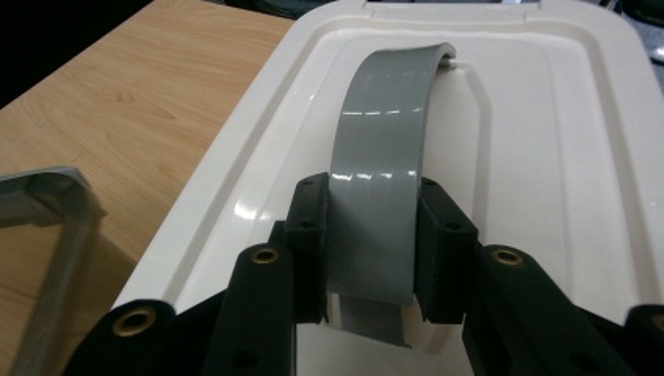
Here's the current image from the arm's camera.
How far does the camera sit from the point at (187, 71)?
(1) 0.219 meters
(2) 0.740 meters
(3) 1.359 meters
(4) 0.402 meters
(4) 0.402 meters
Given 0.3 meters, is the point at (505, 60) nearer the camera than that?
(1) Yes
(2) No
(1) Yes
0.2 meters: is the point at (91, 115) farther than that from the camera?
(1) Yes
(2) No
(1) Yes
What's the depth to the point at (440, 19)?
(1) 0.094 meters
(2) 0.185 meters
(2) 0.185 meters
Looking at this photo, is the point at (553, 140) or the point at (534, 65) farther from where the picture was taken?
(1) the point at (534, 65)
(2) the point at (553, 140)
(1) the point at (534, 65)
